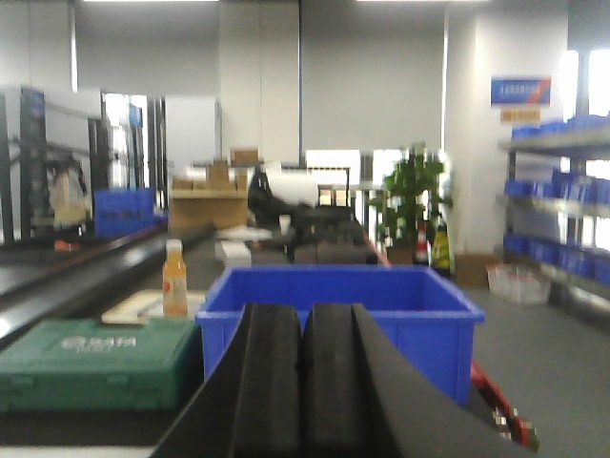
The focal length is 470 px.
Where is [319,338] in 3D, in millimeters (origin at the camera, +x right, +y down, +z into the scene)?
(3, 26, 100)

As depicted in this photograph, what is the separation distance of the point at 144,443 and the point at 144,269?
97.0 cm

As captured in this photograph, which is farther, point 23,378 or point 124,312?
point 124,312

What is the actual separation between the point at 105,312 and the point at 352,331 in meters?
1.327

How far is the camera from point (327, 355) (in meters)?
0.094

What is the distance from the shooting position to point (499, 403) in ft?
2.716

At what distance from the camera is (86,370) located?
0.790m

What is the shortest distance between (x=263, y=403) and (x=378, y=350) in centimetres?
2.7

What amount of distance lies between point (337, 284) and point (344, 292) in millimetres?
24

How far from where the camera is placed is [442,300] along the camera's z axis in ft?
3.053

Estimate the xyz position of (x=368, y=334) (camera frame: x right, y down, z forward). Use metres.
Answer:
(0.014, 0.026, 0.102)

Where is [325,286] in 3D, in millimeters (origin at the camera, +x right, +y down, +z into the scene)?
(49, 171, 1097)

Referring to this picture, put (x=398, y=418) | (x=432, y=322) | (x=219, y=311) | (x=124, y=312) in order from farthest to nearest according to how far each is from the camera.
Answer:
(x=124, y=312)
(x=219, y=311)
(x=432, y=322)
(x=398, y=418)

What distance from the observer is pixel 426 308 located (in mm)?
1060

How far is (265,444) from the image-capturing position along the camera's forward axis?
2.87 inches

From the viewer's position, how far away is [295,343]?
0.326 ft

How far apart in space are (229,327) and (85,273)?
3.704ft

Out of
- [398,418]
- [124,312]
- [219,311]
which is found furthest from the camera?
[124,312]

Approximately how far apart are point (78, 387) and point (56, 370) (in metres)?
0.046

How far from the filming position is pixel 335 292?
1100 millimetres

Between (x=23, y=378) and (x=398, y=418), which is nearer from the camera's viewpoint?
(x=398, y=418)

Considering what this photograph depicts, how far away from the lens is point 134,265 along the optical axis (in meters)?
1.559

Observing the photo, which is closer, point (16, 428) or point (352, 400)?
point (352, 400)
